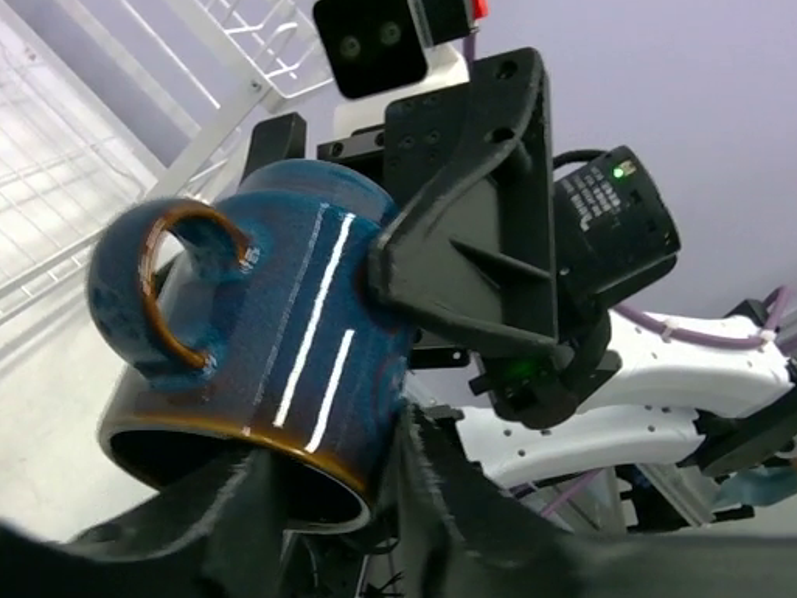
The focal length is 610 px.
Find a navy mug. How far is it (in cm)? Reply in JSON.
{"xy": [261, 344], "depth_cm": 12.1}
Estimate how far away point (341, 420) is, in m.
0.125
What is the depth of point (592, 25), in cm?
53.6
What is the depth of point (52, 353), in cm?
43.1
